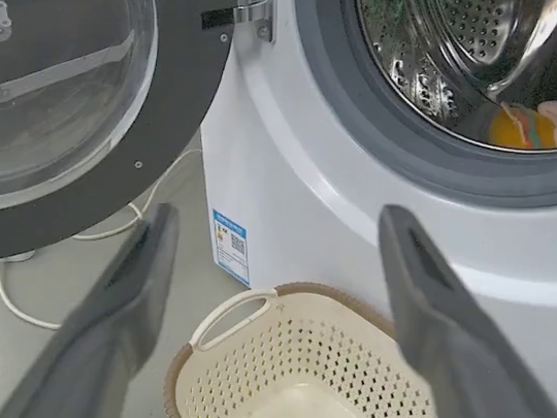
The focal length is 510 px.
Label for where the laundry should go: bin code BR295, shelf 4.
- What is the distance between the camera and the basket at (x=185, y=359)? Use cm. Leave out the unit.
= 51.1
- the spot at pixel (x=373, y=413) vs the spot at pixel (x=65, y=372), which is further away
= spot at pixel (x=373, y=413)
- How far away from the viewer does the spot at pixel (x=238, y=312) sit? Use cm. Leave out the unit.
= 66.4
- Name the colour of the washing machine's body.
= White
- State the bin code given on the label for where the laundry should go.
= BR295
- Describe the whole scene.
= A white front-loading washing machine stands with its round door swung open to the left, and a few colourful items are visible inside the metal drum. A perforated basket sits on the grey floor in front of it, with a white cable lying to the left. Two blurry grey gripper fingers reach in from the bottom of the view.
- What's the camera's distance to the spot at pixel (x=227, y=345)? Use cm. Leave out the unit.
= 55.8
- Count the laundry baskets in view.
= One
